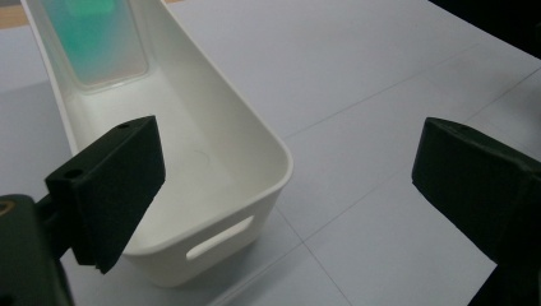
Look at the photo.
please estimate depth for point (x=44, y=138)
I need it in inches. approximately 9.6 in
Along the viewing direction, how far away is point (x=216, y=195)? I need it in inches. approximately 9.2 in
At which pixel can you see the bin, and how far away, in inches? (x=192, y=158), 9.9 in
